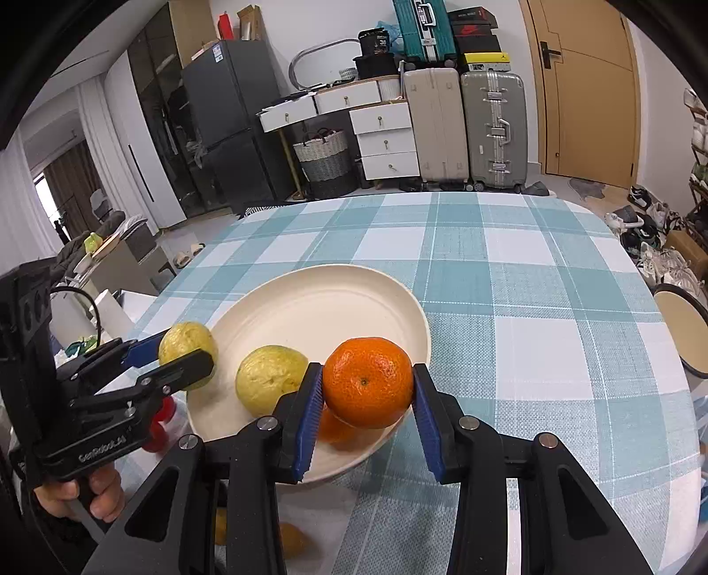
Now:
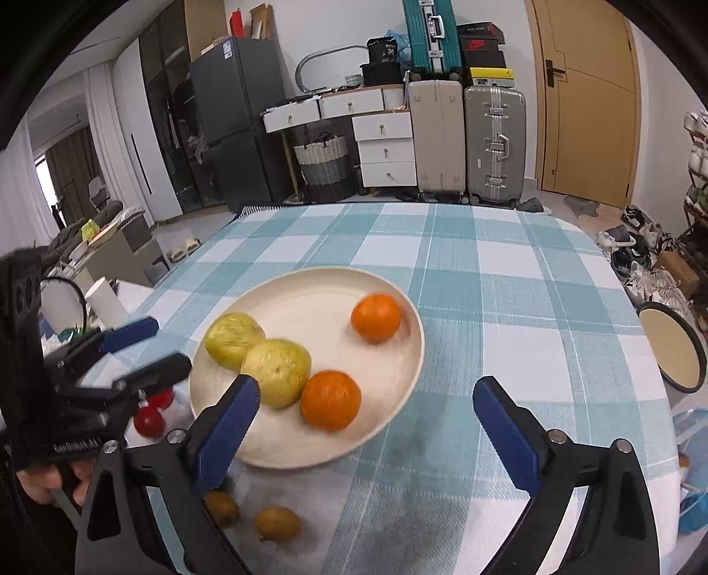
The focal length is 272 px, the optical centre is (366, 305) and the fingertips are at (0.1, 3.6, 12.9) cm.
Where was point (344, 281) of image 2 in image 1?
[344, 279]
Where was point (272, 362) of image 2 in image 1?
[266, 372]
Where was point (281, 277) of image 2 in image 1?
[280, 277]
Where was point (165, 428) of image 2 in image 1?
[168, 442]
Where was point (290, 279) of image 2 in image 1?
[287, 280]
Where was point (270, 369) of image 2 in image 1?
[263, 379]
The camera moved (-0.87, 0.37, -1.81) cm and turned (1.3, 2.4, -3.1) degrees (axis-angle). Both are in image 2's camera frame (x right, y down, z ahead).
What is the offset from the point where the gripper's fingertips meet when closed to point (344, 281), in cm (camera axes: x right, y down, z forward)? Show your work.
Match in image 1: (344, 279)
Lens distortion: small
Corrected for the turn = (344, 279) rotated by (-1.3, -2.4, 3.1) degrees = (334, 284)
Shift in x = 334 − 344 = -10 px
Pixels from centre = 334 − 366 = -32 px
Depth = (focal length × move right − pixels from centre × move ahead) / shift = (272 × (-0.87) − (-32) × (-1.81)) / (-10) = (-236.64 − 57.92) / (-10) = -294.56 / (-10) = 29.5 cm
Right of the camera = (x − centre x) × depth / focal length = (344 − 366) × 29.5 / 272 = -2.4 cm
Down from the camera = (y − centre y) × depth / focal length = (281 − 305) × 29.5 / 272 = -2.6 cm
From the fingertips = (right, down, depth) − fingertips = (-2.4, -2.6, 29.5) − (0.1, 3.6, 12.9) = (-2.5, -6.2, 16.6) cm
Between the fingers? no
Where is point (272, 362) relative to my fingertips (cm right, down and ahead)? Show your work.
Match in image 1: (266, 372)
Lens distortion: small
Corrected for the turn = (266, 372) rotated by (-1.3, -2.4, 3.1) degrees = (248, 374)
Shift in x = 248 − 272 = -24 px
Pixels from centre = 248 − 366 = -118 px
Depth = (focal length × move right − pixels from centre × move ahead) / shift = (272 × (-0.87) − (-118) × (-1.81)) / (-24) = (-236.64 − 213.58) / (-24) = -450.22 / (-24) = 18.8 cm
Right of the camera ≈ -6.9 cm
Down from the camera ≈ 4.2 cm
From the fingertips = (right, down, depth) − fingertips = (-6.9, 4.2, 18.8) − (0.1, 3.6, 12.9) = (-7.0, 0.6, 5.9) cm
Between the fingers? no
